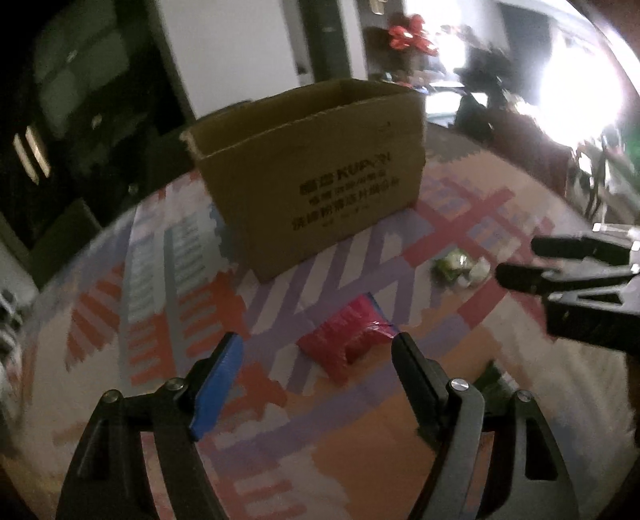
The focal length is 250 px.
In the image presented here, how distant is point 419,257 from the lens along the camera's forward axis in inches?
9.86

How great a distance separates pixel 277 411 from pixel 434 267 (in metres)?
0.206

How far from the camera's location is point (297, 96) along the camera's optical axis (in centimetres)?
26.2

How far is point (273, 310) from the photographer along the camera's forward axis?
0.791 ft

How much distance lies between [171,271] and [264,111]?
250mm

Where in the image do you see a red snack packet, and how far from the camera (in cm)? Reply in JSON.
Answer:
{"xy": [348, 340], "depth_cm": 17.9}

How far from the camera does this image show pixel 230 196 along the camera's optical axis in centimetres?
17.4

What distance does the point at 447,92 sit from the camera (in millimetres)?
2007

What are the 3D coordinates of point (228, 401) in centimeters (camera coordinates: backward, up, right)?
(-18.8, -11.6, -7.9)

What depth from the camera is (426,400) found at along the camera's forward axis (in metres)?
0.071

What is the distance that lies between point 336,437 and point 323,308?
12.0 centimetres

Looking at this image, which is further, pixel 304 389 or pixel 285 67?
pixel 285 67

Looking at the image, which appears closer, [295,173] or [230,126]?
[295,173]

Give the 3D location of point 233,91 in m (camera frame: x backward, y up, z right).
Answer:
(-0.982, 0.948, -0.437)

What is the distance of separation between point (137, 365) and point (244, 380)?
0.493ft

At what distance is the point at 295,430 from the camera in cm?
16.6

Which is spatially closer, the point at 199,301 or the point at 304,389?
the point at 304,389

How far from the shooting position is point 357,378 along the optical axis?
0.186 meters
